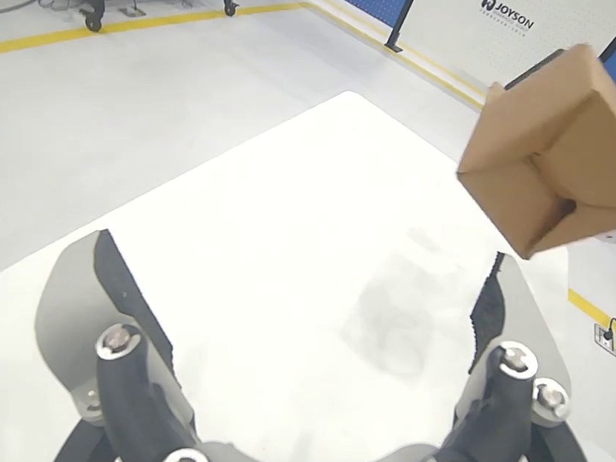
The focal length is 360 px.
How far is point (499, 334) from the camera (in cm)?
9.0
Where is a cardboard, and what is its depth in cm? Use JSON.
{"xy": [559, 162], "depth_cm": 18.5}
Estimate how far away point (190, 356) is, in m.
0.333
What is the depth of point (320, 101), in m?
2.029
